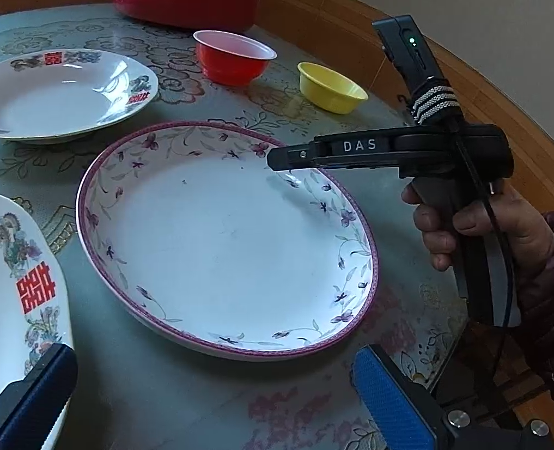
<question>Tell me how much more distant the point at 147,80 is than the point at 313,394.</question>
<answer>10.7 centimeters</answer>
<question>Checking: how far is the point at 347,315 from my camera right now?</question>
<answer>20.0 centimeters</answer>
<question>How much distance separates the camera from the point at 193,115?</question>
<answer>34.2 centimeters</answer>
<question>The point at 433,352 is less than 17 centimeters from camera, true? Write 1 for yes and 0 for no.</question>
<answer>0</answer>
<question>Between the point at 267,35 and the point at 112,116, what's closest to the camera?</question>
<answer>The point at 112,116</answer>
